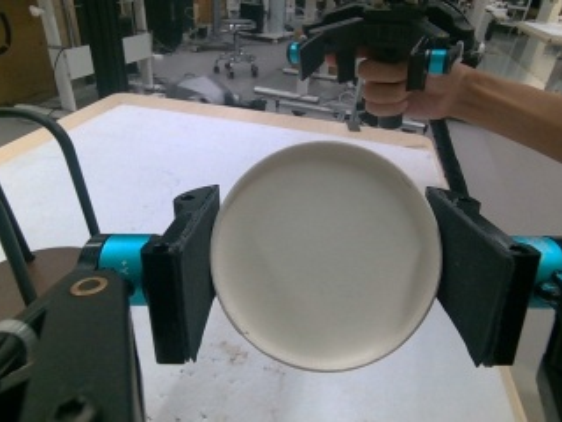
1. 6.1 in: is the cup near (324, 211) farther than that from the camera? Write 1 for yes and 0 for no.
0
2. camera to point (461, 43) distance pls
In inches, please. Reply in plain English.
It's 10.2 in away.
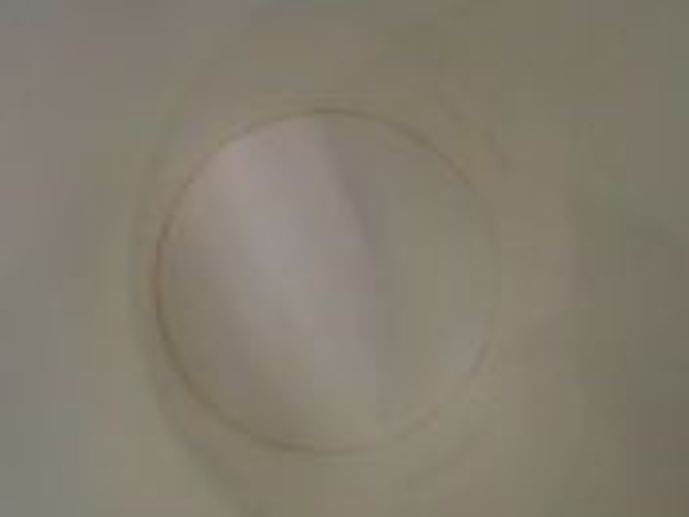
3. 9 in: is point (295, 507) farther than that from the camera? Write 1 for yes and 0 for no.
0
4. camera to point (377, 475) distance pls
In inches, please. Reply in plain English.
It's 4.2 in away.
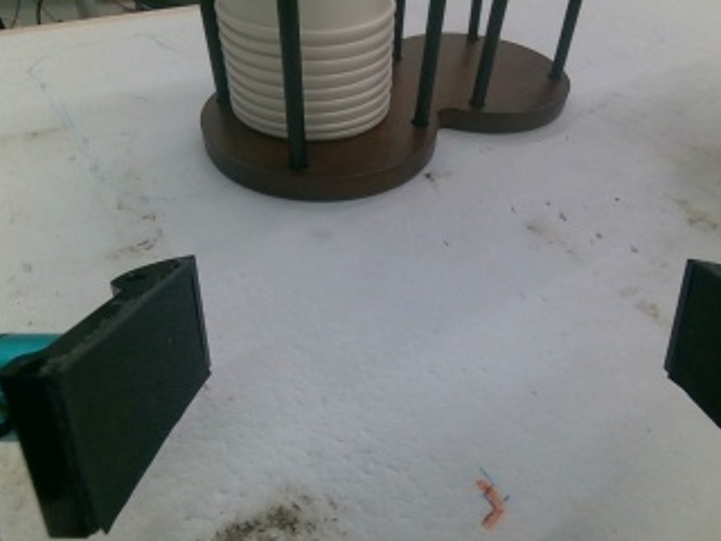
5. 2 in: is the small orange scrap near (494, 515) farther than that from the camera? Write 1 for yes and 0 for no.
1
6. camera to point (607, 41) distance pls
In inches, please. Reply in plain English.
It's 13.8 in away.
